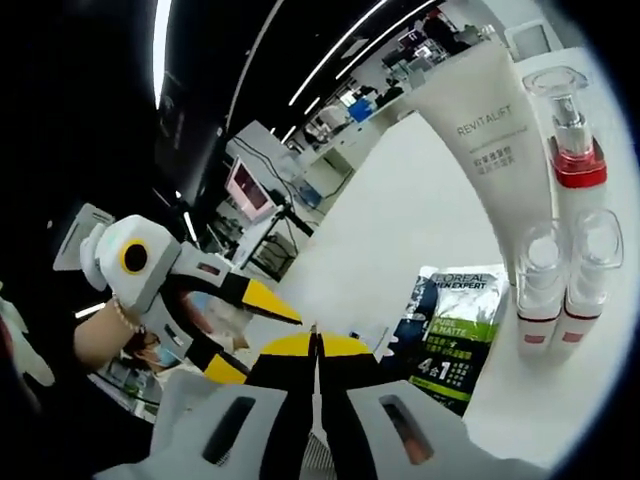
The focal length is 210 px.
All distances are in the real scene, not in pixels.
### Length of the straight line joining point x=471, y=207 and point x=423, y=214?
~93 millimetres

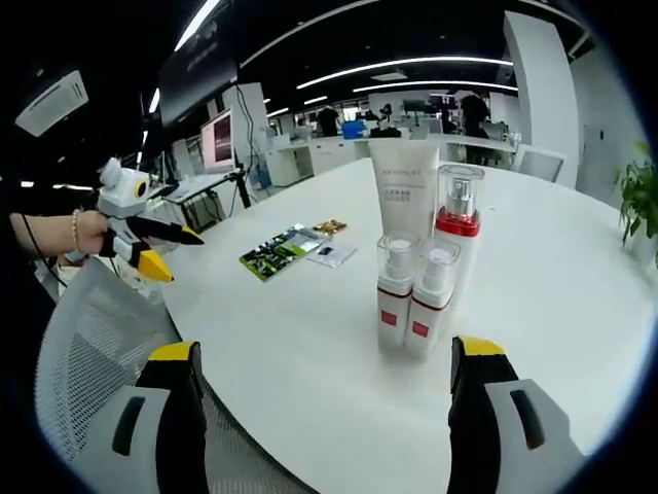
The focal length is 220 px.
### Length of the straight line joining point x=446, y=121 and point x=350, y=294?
~4790 millimetres

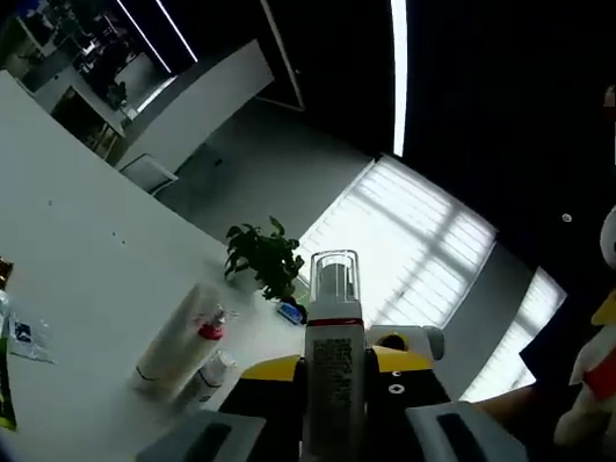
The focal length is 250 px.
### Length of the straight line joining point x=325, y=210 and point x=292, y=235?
~464 millimetres

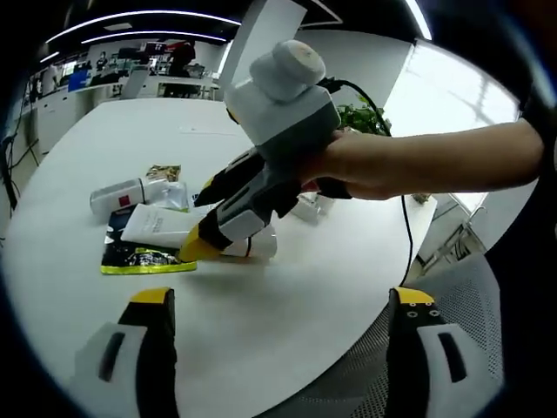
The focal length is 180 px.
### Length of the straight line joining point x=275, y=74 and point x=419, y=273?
~2385 millimetres

